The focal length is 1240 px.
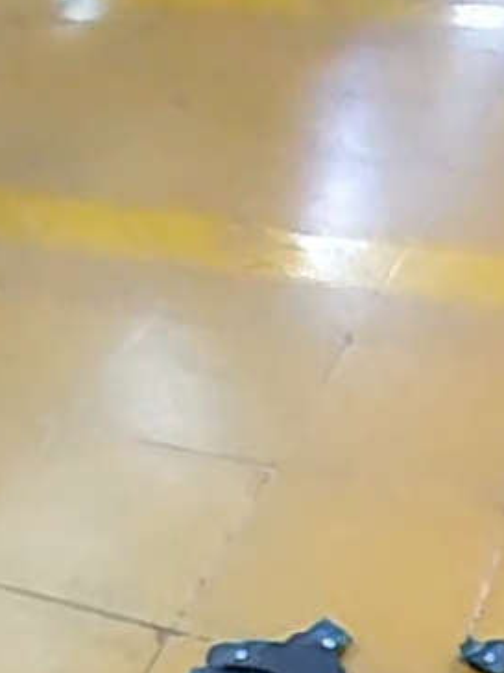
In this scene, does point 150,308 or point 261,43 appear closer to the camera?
point 150,308

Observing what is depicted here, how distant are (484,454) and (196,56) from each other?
93.0 centimetres

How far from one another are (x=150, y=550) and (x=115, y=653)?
100 millimetres

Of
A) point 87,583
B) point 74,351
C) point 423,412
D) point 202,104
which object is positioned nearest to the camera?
point 87,583

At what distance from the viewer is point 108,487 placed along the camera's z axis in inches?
39.17

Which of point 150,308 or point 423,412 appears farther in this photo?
point 150,308

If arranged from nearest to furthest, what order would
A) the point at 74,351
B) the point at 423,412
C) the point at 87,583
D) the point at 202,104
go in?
the point at 87,583 < the point at 423,412 < the point at 74,351 < the point at 202,104

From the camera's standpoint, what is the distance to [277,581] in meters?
0.89

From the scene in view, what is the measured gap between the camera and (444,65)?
5.674 ft

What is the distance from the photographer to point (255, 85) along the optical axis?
5.631 feet

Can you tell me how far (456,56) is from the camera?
1754mm

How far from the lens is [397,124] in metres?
1.62

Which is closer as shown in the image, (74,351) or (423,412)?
(423,412)

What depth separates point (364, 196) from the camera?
1.48 metres

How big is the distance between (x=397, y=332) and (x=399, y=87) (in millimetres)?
634

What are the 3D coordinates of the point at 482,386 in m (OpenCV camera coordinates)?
(0.199, 0.044, 1.072)

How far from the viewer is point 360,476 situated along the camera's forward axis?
3.211 feet

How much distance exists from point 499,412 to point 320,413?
5.85 inches

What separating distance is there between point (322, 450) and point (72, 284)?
1.277 feet

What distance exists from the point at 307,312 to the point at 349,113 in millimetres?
521

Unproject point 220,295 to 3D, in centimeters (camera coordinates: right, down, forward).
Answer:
(-3.2, -4.0, 123.6)

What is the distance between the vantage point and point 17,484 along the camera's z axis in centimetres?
99.9

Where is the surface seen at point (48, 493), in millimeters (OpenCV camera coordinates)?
(-164, 127, 990)
